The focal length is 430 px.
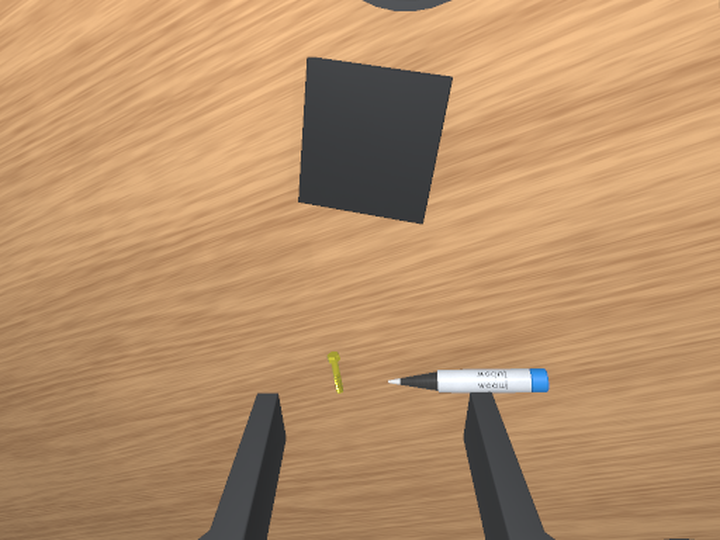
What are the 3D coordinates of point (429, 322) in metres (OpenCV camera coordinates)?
(0.052, 0.039, 0.317)

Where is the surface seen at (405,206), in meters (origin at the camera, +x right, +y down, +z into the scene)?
(0.028, -0.039, 0.260)

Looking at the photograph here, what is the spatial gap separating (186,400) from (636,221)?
0.389 m

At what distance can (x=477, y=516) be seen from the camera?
398mm

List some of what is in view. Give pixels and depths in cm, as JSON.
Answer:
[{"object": "box", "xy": [370, 138], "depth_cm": 24.6}, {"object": "bolt", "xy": [336, 371], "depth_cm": 34.3}, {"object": "marker", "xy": [480, 380], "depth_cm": 31.3}]

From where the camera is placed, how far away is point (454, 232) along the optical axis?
0.284 metres

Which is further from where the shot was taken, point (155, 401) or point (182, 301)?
point (155, 401)

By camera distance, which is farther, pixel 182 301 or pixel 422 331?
pixel 182 301

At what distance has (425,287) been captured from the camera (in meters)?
0.305

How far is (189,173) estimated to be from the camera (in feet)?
0.980

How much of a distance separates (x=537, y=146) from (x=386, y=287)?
13.5 centimetres

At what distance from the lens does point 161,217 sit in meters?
0.318

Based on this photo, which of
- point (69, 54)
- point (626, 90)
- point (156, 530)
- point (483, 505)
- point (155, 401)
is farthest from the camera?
point (156, 530)

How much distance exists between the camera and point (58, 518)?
529mm

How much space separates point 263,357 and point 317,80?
0.737ft

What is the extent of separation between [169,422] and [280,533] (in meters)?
0.176

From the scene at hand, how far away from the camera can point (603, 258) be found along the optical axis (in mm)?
274

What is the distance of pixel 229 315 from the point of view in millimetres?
346
